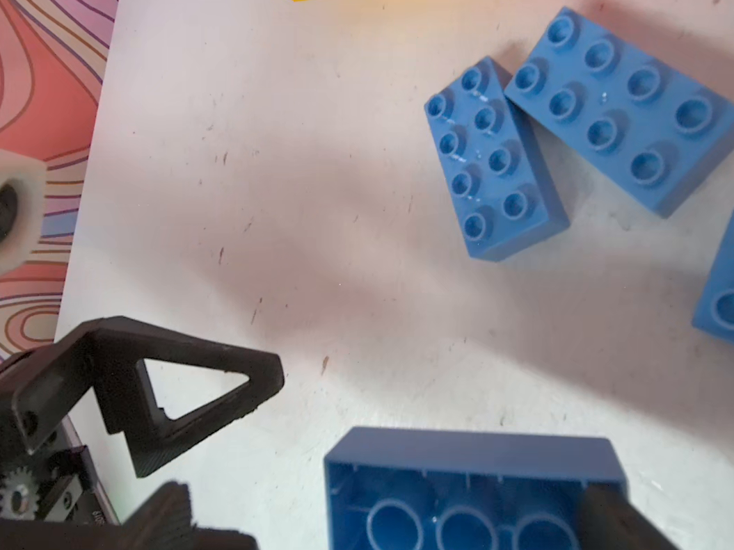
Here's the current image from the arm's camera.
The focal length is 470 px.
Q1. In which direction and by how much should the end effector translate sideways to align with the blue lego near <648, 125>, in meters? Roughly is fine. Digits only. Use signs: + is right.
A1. 0.08

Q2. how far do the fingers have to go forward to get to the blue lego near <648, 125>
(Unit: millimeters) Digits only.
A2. 76

